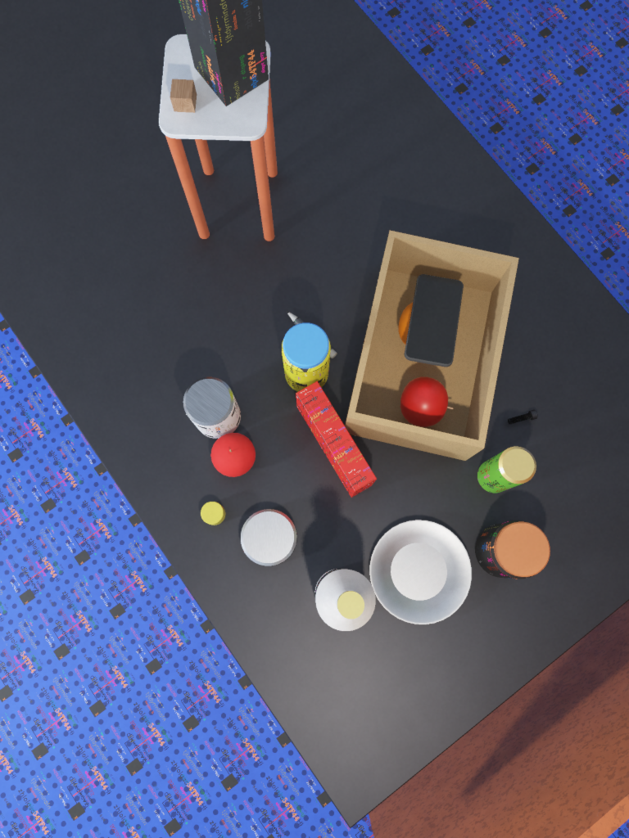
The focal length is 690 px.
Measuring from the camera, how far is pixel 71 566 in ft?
5.496

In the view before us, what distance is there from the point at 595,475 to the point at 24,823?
1.454 metres

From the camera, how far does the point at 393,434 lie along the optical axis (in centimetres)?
103.2

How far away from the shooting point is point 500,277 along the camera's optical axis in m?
1.092

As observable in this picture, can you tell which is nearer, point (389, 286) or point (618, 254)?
point (389, 286)

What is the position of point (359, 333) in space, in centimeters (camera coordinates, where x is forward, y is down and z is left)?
(114.0, -14.2, -7.4)

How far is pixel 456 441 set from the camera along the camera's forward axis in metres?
0.981

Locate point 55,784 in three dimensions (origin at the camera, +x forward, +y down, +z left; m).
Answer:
(1.574, 0.838, 0.594)

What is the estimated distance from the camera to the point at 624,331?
45.02 inches

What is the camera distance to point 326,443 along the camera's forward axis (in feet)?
3.307

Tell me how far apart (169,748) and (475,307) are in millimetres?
1210

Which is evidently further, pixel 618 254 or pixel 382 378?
pixel 618 254

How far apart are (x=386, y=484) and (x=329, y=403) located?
170mm

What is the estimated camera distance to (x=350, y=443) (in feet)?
3.306

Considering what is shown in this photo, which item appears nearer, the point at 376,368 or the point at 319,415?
the point at 319,415

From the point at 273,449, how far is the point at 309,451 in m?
0.058

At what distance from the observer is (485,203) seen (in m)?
1.191
